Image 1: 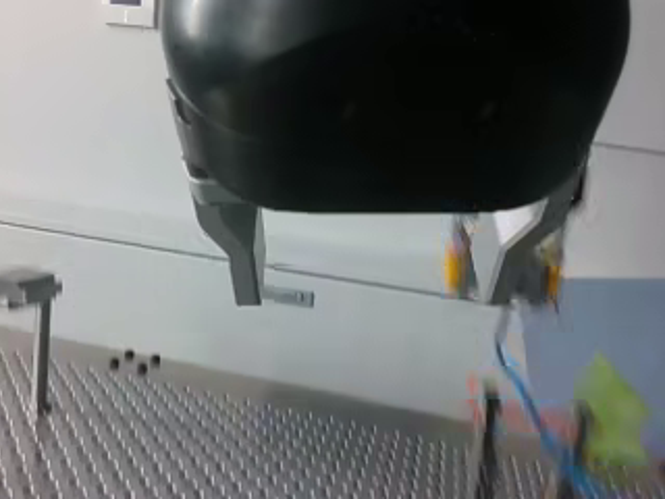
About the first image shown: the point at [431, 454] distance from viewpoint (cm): 53.1
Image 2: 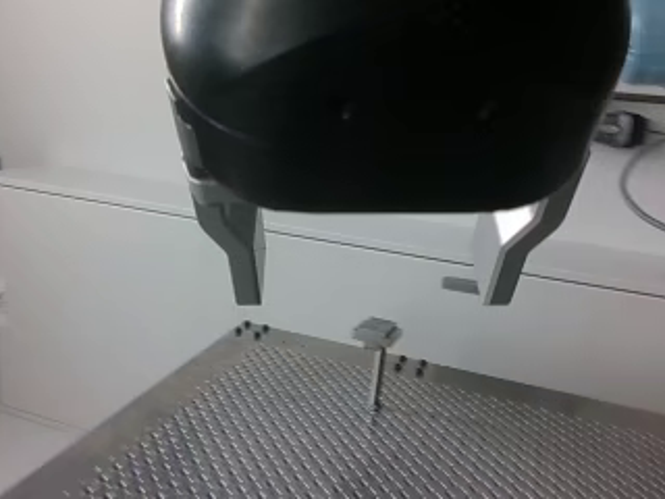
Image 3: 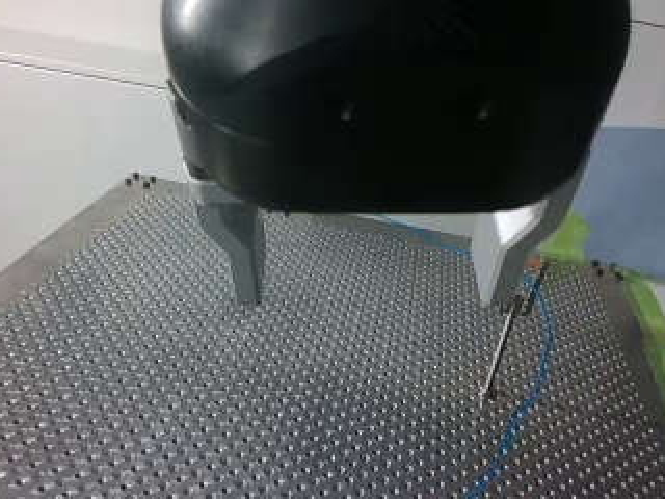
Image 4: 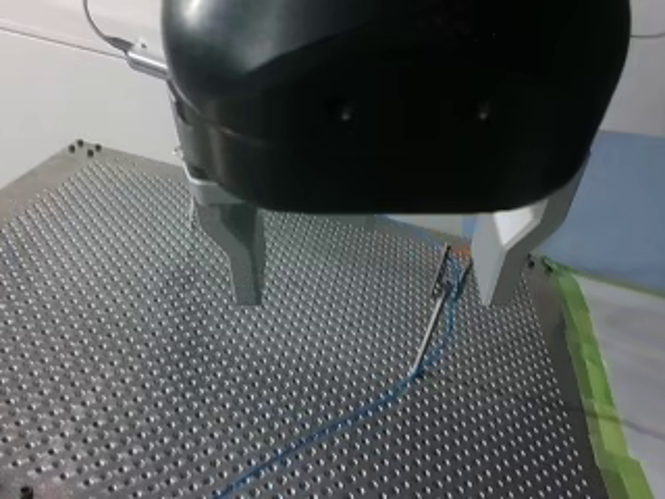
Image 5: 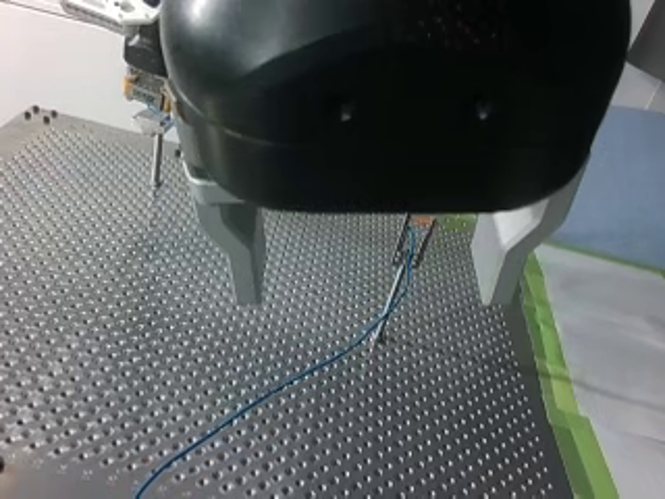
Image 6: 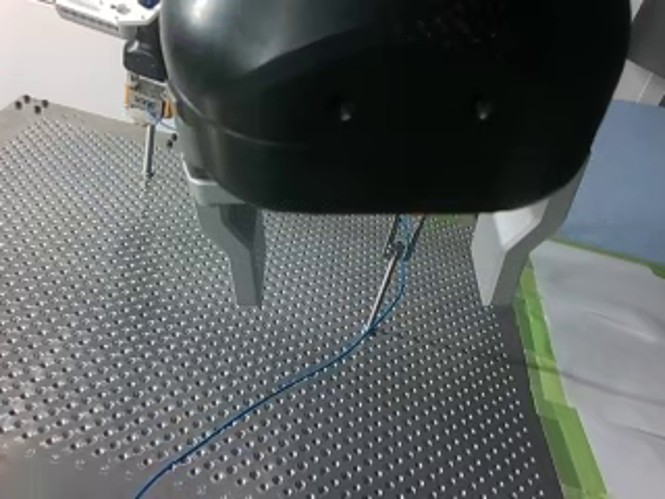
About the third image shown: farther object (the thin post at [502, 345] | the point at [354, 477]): thin post at [502, 345]
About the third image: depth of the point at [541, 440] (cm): 63.2
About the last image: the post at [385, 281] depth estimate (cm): 70.3
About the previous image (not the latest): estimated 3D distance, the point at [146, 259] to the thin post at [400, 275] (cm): 30.8
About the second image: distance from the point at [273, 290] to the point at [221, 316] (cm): 16.4
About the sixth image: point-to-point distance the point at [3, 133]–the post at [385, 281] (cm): 61.2
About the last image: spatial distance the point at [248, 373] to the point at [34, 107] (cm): 65.1
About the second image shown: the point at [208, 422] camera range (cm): 67.7
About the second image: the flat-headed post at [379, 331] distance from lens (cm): 67.5
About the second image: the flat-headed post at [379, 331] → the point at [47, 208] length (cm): 123.7
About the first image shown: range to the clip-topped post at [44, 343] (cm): 50.8
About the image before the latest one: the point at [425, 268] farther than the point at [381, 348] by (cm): 17.6
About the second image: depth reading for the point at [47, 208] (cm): 161.5
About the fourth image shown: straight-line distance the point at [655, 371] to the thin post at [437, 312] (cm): 36.2
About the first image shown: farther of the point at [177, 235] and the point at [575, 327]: point at [177, 235]
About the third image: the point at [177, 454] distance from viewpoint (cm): 55.1
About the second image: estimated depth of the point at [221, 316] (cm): 151.9
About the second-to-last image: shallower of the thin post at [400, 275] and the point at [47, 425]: point at [47, 425]
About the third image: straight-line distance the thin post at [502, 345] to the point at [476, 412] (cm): 7.4
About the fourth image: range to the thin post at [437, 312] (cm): 67.9
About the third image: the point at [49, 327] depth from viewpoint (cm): 68.4
